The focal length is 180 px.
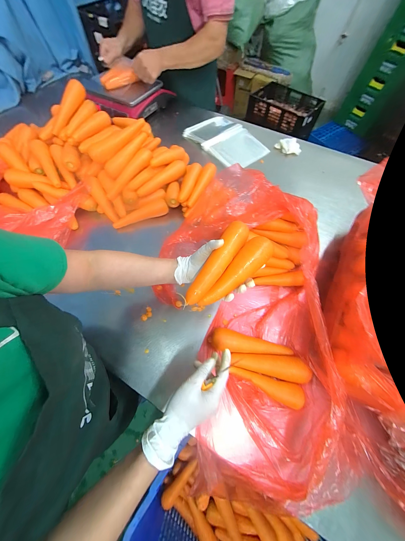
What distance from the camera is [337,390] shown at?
31.9 centimetres

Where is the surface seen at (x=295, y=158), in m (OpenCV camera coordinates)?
(0.389, -0.469, 0.767)

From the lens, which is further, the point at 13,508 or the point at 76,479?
the point at 76,479

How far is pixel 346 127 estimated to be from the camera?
191.2 centimetres

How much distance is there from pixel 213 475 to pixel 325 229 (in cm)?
69.7

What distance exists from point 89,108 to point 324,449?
1.04 m

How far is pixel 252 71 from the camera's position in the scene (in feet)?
6.41

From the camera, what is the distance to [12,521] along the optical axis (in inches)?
6.14

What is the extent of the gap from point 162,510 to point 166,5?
5.899 ft

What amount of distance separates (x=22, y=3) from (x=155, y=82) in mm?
755

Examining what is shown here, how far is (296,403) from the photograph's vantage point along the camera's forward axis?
1.199 feet

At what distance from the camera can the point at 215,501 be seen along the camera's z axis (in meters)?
0.62

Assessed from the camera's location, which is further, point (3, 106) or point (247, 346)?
point (3, 106)

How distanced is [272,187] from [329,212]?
346 millimetres

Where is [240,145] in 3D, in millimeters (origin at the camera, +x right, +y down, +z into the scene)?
(163, -531, 781)

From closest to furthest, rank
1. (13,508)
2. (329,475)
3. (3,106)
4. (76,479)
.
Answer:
1. (13,508)
2. (76,479)
3. (329,475)
4. (3,106)

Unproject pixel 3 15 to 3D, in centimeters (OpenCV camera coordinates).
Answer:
(-85.7, -109.9, 79.0)

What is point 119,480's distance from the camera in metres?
0.23

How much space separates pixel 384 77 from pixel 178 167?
2.31 metres

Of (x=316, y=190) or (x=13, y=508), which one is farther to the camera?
(x=316, y=190)

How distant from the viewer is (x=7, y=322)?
0.19 m

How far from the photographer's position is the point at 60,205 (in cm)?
56.5

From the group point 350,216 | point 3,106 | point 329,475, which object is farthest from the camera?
point 3,106
